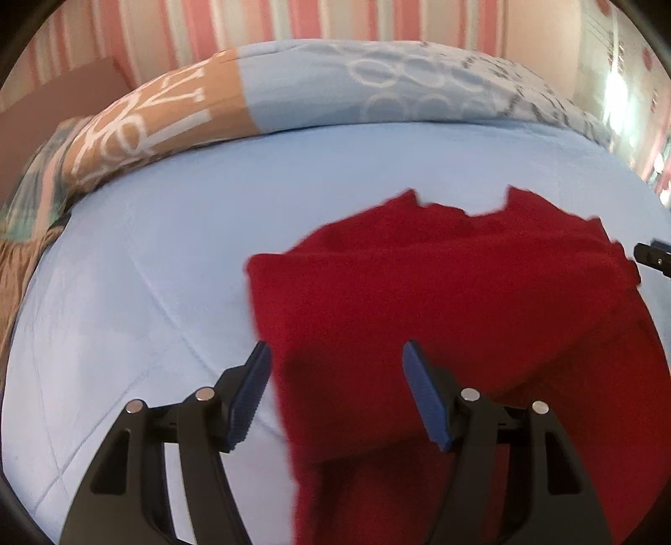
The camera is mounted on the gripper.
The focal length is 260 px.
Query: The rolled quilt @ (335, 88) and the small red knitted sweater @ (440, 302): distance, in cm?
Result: They're about 40.5 centimeters apart.
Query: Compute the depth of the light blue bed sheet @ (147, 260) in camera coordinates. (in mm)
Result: Looks like 242 millimeters.
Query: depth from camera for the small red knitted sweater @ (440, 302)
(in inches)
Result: 6.2 inches or so.
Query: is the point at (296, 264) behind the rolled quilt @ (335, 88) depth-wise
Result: Nope
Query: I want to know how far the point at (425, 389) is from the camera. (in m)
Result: Its depth is about 0.085 meters.
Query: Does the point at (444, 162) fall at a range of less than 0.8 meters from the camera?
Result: Yep
